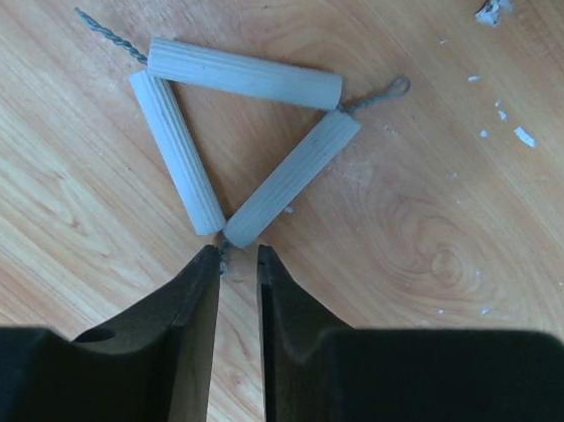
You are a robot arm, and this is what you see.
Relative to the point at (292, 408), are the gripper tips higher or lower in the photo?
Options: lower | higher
higher
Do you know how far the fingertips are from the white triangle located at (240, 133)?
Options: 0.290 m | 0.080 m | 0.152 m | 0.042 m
0.042 m
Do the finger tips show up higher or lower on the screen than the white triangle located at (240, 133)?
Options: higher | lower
lower
